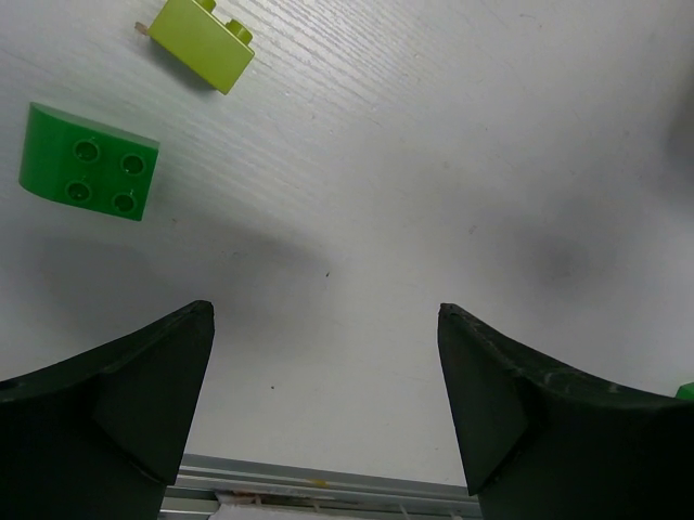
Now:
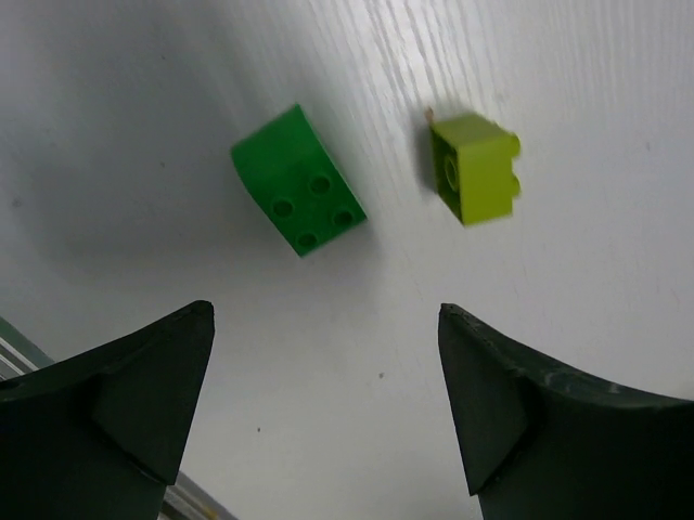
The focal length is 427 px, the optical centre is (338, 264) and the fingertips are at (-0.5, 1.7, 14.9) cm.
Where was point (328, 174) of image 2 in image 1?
[87, 138]
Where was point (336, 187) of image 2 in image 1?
[104, 143]
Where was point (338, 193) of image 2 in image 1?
[110, 146]
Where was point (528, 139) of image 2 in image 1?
out of view
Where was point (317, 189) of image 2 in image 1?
[87, 156]
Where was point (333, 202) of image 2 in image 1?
[115, 157]
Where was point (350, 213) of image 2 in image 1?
[136, 156]
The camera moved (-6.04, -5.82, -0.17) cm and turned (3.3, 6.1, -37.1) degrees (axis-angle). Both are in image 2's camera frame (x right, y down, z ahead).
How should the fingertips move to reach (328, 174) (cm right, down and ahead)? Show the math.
In image 1: (87, 138)
Lens distortion: small
With the camera's turn undone = (87, 138) rotated by (-3.3, -6.1, 37.1) degrees = (159, 13)
Parallax in x = 159 - 328 = -169 px
Pixels from centre = 159 - 338 = -179 px
Depth = (focal length * move right - pixels from centre * move ahead) / parallax = (427 * (-6.04) - (-179) * (-0.17)) / (-169) = (-2579.08 - 30.43) / (-169) = -2609.51 / (-169) = 15.4 cm
Right of the camera = (x - centre x) * depth / focal length = (328 - 338) * 15.4 / 427 = -0.4 cm
Down from the camera = (y - centre y) * depth / focal length = (174 - 264) * 15.4 / 427 = -3.2 cm
Offset = (right, down, depth) - fingertips = (-0.4, -3.2, 15.4) - (-0.5, 1.7, 14.9) = (0.1, -4.9, 0.5) cm
Is that point where the fingertips would close? no
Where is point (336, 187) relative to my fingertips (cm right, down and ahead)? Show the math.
In image 1: (104, 143)
Lens distortion: small
With the camera's turn undone = (104, 143) rotated by (-3.3, -6.1, 37.1) degrees = (171, 29)
Parallax in x = 171 - 336 = -165 px
Pixels from centre = 171 - 338 = -167 px
Depth = (focal length * move right - pixels from centre * move ahead) / parallax = (427 * (-6.04) - (-167) * (-0.17)) / (-165) = (-2579.08 - 28.39) / (-165) = -2607.47 / (-165) = 15.8 cm
Right of the camera = (x - centre x) * depth / focal length = (336 - 338) * 15.8 / 427 = -0.1 cm
Down from the camera = (y - centre y) * depth / focal length = (187 - 264) * 15.8 / 427 = -2.8 cm
Offset = (right, down, depth) - fingertips = (-0.1, -2.8, 15.8) - (-0.5, 1.7, 14.9) = (0.4, -4.5, 0.9) cm
Is that point where the fingertips would close? no
